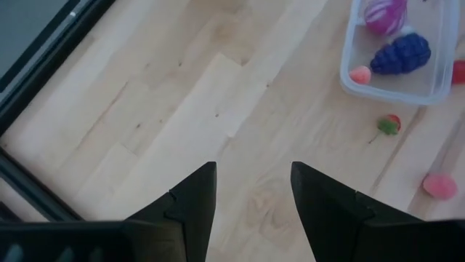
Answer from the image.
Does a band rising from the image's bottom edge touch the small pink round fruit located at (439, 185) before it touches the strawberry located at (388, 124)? yes
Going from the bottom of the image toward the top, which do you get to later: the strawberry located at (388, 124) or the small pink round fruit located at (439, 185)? the strawberry
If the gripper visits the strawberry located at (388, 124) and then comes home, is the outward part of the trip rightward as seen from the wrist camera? yes
